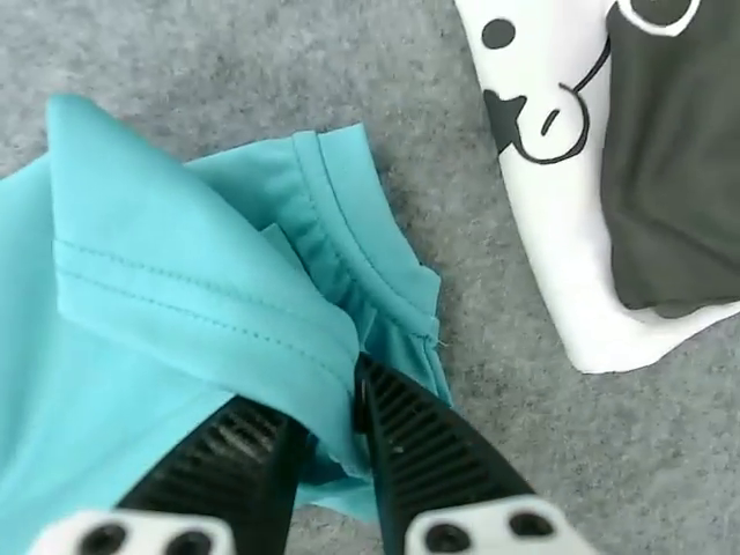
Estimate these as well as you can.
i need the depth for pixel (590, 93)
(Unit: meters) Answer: 0.179 m
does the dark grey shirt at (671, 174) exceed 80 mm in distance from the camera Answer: Yes
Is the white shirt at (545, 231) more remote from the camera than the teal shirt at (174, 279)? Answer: Yes
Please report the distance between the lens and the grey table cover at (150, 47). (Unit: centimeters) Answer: 17.6 cm
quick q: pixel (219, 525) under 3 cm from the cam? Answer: No
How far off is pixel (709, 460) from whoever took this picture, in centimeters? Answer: 21.8 cm
